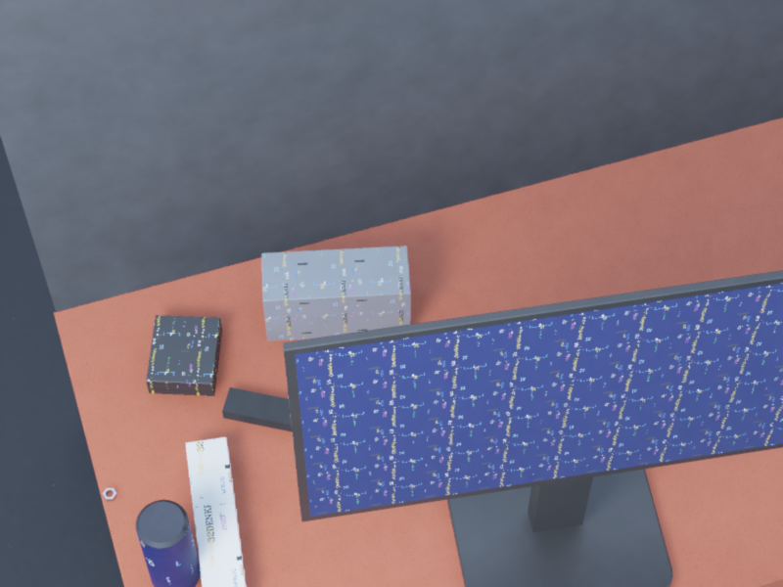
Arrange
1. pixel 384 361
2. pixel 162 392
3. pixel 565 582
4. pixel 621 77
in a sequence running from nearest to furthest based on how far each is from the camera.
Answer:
1. pixel 384 361
2. pixel 565 582
3. pixel 162 392
4. pixel 621 77

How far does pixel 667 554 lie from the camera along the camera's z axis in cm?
183.9

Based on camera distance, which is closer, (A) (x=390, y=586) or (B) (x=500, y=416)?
(B) (x=500, y=416)

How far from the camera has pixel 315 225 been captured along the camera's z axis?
2.58 metres

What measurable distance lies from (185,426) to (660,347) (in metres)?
0.62

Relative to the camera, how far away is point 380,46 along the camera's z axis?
228.5cm

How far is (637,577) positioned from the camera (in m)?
1.82

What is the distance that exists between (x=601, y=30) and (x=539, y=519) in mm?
852

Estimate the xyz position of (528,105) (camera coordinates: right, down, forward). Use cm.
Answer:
(19.7, -27.2, 250.0)

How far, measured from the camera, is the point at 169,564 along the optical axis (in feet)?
5.73

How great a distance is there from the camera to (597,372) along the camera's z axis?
154.8 centimetres

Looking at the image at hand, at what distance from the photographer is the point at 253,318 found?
200.6cm

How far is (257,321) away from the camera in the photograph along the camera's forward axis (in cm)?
200.3

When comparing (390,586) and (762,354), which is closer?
(762,354)

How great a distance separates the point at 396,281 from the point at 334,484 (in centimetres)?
34.6

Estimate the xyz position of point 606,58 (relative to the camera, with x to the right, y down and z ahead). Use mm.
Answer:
(306, -336, 2466)

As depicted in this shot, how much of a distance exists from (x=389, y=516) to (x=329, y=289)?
0.852 ft
